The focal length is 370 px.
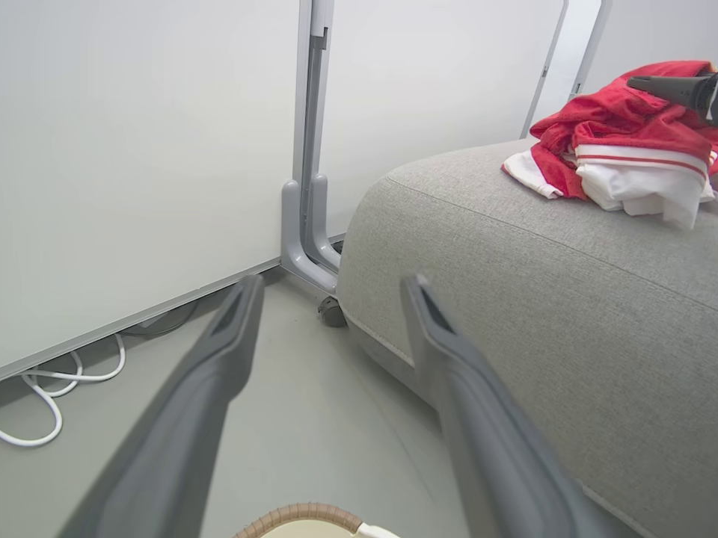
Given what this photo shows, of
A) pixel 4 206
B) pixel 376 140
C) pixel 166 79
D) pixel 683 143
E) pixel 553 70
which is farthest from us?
pixel 553 70

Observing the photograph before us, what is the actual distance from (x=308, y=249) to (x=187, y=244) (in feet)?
0.933

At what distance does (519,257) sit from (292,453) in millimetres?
382

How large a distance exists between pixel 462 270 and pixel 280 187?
411 mm

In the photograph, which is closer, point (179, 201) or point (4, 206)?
point (4, 206)

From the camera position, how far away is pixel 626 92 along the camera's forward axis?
35.0 centimetres

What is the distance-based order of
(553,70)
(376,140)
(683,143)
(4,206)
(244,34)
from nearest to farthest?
(683,143), (4,206), (244,34), (376,140), (553,70)

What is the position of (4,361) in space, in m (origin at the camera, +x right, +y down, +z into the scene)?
(-0.465, 0.123, 0.446)

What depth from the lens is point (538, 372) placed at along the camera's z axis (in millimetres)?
368

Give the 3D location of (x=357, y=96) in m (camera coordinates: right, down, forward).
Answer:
(-0.003, -0.347, 0.720)

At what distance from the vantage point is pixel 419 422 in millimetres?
562

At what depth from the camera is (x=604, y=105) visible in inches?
14.01

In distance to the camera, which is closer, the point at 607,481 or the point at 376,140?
the point at 607,481

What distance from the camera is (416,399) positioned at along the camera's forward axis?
23.49 inches

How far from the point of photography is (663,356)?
0.970 feet

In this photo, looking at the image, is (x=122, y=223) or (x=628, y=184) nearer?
(x=628, y=184)

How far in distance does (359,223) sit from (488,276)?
7.75 inches

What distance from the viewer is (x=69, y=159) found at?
40.8 centimetres

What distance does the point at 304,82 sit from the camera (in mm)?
618

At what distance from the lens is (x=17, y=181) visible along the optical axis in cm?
37.8

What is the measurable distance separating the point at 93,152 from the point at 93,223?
94 millimetres

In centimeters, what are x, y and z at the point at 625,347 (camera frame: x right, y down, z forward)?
(22.4, 6.6, 31.2)

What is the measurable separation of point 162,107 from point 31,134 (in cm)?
15.2
